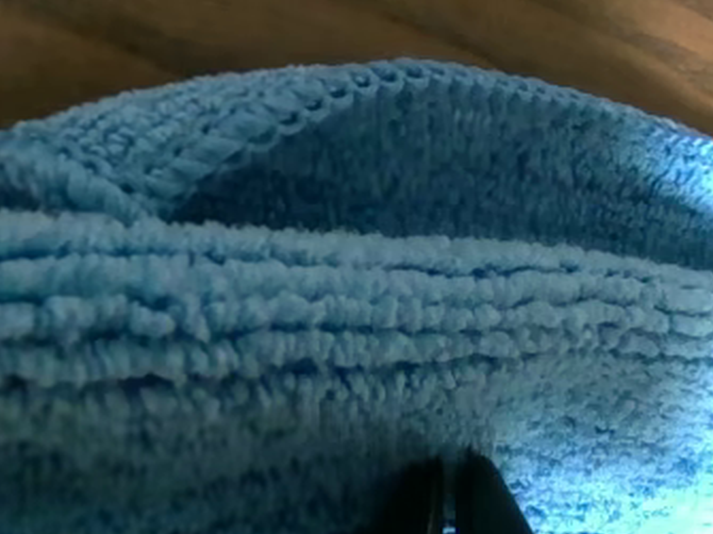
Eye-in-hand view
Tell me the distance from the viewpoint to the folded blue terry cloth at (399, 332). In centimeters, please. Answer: 8.0
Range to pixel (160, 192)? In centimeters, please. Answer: 7.7
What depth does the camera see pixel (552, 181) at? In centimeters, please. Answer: 10.1
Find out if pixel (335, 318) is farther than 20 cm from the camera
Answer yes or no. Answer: no
